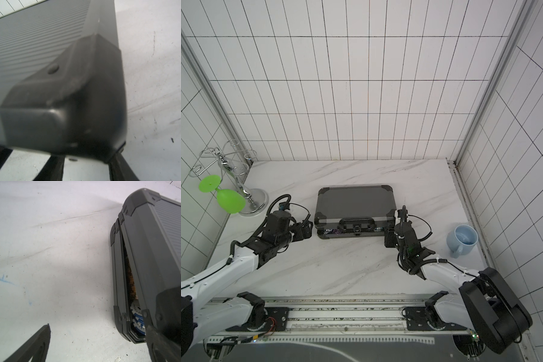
Measure the gap from the fingertips to the case at 180,243.
(A) 27 inches
(B) 10 inches
(C) 6 inches
(D) 16 inches
(C)
